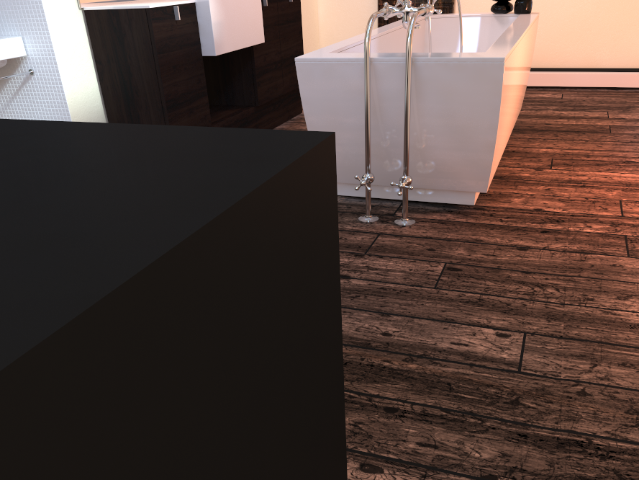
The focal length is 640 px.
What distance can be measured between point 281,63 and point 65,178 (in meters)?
3.84

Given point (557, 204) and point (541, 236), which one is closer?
point (541, 236)

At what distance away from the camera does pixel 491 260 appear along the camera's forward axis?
230 cm

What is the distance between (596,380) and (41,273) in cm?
150

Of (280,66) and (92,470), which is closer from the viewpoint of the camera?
(92,470)

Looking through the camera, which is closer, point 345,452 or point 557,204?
point 345,452

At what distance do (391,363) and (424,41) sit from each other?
10.2 feet

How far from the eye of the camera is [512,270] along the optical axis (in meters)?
2.22

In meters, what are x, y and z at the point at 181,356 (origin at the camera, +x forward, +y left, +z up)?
(0.54, 0.12, -0.10)

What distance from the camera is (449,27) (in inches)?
168

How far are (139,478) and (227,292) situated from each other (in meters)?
0.19

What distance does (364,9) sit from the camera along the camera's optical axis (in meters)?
5.80

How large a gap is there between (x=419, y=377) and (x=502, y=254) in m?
0.86

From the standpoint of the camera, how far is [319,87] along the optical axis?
2611 mm

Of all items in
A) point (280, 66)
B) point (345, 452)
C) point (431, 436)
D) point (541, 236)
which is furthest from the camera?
point (280, 66)

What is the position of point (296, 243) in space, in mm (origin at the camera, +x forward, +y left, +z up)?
(770, 27, -5)

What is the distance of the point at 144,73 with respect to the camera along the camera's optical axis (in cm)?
310

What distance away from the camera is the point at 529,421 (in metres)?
1.49

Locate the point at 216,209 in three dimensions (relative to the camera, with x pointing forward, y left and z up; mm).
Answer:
(592, 95, 28)

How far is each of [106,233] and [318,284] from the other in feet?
1.22

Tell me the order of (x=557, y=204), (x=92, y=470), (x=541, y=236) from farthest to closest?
(x=557, y=204), (x=541, y=236), (x=92, y=470)

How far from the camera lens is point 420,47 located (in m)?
4.21

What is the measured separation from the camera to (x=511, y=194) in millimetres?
2954
